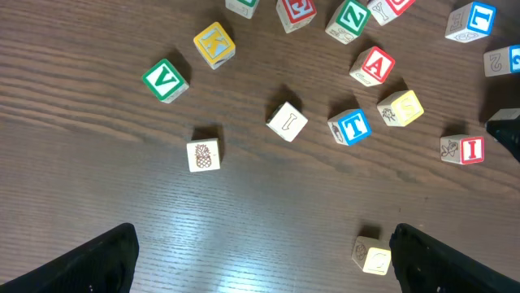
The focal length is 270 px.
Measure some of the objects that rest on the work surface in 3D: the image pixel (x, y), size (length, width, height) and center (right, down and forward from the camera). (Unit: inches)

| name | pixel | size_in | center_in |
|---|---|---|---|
| wooden letter block | [163, 80] | [1.3, 1.2, 1.2] | [-3.7, -2.5, 10.5] |
| wooden letter block | [214, 45] | [1.3, 1.2, 1.2] | [-1.8, -3.9, 10.6] |
| wooden letter block | [373, 67] | [1.3, 1.3, 1.2] | [4.7, -3.4, 11.4] |
| wooden letter block | [349, 127] | [1.4, 1.3, 1.2] | [3.8, -0.9, 11.5] |
| wooden letter block | [401, 108] | [1.3, 1.3, 1.2] | [6.2, -1.7, 11.7] |

